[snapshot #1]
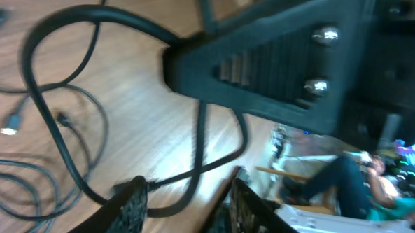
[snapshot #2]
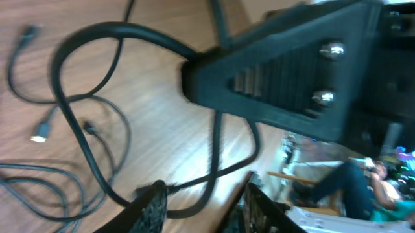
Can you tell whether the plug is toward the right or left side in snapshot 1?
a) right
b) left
b
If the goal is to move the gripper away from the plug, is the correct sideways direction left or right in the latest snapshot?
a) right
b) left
a
